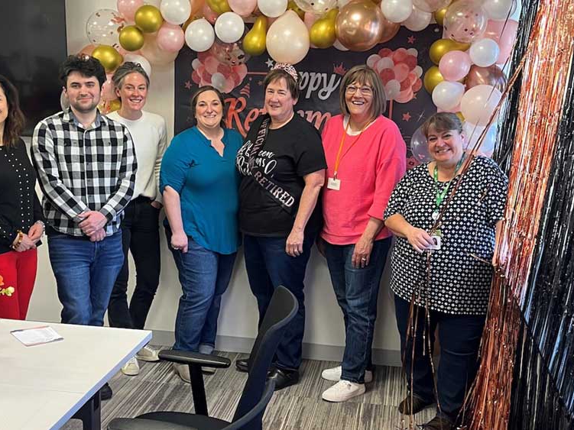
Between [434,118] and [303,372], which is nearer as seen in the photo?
[434,118]

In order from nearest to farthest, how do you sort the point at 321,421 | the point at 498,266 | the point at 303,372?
the point at 498,266, the point at 321,421, the point at 303,372

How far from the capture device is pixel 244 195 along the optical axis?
3.01 meters

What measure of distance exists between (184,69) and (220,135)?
0.50 m

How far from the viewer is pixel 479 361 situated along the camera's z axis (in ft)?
8.39

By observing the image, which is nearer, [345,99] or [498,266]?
[498,266]

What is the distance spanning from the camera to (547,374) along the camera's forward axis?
166cm

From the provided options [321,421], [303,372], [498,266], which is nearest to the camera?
[498,266]

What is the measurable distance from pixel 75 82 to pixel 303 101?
1.17m

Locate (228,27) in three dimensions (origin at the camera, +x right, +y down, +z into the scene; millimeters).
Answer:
(-277, -894, 2995)

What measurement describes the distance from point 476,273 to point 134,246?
173 cm

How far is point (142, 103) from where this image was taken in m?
3.05

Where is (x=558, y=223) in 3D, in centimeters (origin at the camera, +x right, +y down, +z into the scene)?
(68, 2, 161)

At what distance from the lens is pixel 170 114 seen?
3.39 m

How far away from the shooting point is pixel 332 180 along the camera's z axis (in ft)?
9.73

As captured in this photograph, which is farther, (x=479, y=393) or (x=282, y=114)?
(x=282, y=114)

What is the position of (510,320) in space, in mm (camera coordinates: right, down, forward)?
(748, 354, 2141)

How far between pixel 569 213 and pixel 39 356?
4.61 feet

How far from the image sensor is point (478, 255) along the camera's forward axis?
7.95ft

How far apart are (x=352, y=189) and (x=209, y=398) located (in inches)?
47.1

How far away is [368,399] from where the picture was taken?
3.04m

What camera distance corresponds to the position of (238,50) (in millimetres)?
3174

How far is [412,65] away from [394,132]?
45 cm
